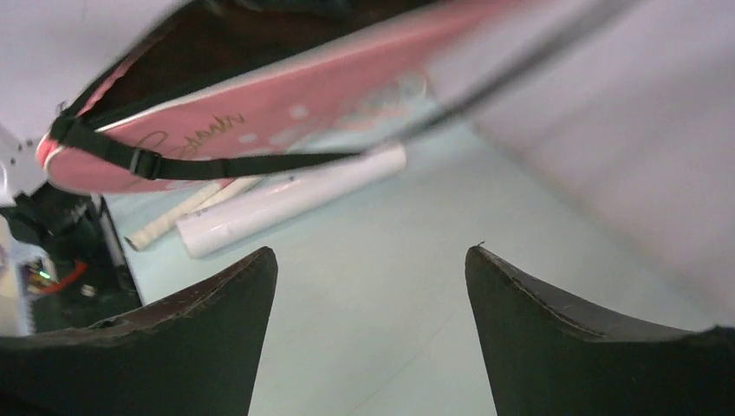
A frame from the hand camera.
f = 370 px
Horizontal direction the bag located at (249, 71) must be moved in the image to align with the gripper: right.
Measured along the camera's axes, the move that sends the white tube located at (217, 225) to where the bag located at (249, 71) is comes to 5.3 in to the right, 4.8 in up and 10.7 in back.
